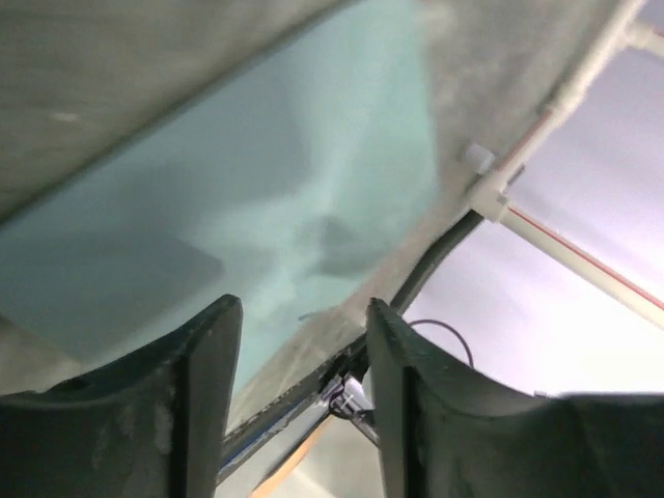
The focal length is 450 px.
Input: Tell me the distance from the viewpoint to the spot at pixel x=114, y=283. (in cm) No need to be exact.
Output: 12 centimeters
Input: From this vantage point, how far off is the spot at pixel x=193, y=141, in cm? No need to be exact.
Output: 11 centimeters
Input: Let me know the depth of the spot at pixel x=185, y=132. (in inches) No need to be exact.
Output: 4 inches
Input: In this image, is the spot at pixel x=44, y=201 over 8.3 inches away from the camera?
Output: No
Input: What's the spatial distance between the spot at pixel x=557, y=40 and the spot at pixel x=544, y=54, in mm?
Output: 24 millimeters
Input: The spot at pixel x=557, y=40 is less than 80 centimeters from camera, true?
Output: Yes
